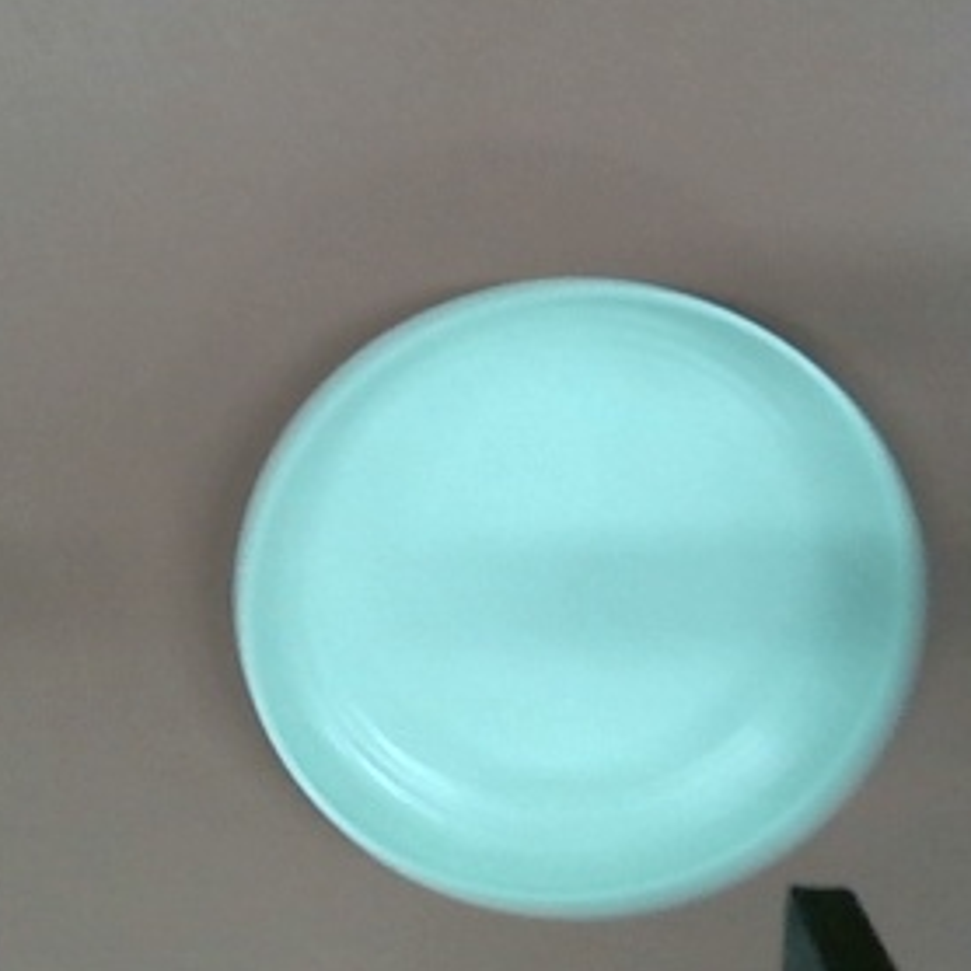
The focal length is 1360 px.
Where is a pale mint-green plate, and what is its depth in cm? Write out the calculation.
Location: (585, 543)
Endpoints: (235, 597), (920, 597)
Size in pixels = 920 - 235 = 685 px
Real size ~ 19.8 cm
Depth = focal length * real size / size in pixels = 1360 * 19.8 / 685 = 39.3 cm
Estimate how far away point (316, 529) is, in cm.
39.9
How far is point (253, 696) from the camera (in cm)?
39.9
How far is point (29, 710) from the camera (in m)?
0.428
